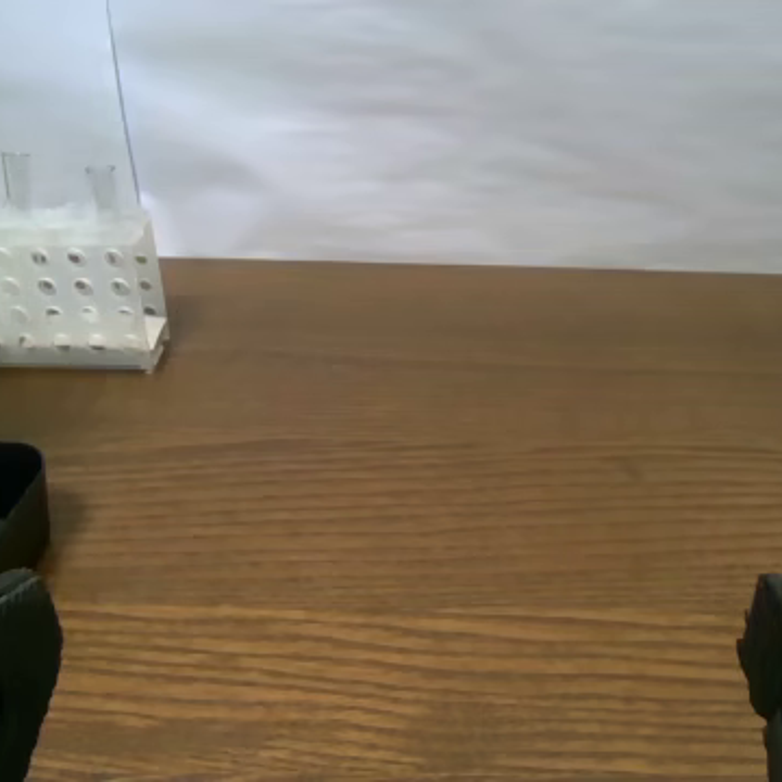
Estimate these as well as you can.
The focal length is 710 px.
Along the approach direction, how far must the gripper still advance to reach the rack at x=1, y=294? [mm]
The rack at x=1, y=294 is 313 millimeters ahead.
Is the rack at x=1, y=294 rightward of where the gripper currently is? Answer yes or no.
No.
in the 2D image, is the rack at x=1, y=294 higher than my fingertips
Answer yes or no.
Yes.
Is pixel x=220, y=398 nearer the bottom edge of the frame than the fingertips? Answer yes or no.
No.
